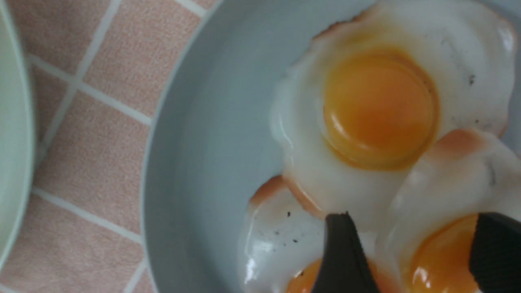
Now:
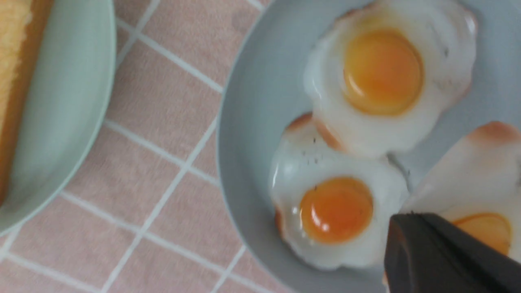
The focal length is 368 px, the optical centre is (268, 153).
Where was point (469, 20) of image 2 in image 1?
[504, 32]
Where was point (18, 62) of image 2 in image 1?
out of view
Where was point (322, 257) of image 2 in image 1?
out of view
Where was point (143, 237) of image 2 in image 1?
out of view
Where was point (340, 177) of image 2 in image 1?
hidden
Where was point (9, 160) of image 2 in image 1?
out of view
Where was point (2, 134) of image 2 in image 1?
out of view
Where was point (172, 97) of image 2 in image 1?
[130, 159]
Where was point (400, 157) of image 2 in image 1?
hidden
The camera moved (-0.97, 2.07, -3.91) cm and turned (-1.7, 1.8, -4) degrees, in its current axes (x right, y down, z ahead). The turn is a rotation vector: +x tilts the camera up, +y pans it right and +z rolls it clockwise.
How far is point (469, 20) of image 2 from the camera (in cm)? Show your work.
Match in image 1: (504, 32)
Lens distortion: small
Corrected for the turn = (504, 32) rotated by (1.7, -1.8, 4) degrees = (498, 39)
Disparity in x = 498 - 469 = 29 px
Pixels from centre = 498 - 268 = 230 px
Depth = (focal length × move right - pixels from centre × move ahead) / disparity = (368 × (-0.97) - 230 × (-3.91)) / 29 = (-356.96 - (-899.3)) / 29 = 542.34 / 29 = 18.7 cm
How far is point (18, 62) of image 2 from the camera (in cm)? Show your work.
Match in image 1: out of view, so can't triangulate
Depth by eye ≈ 13.9 cm
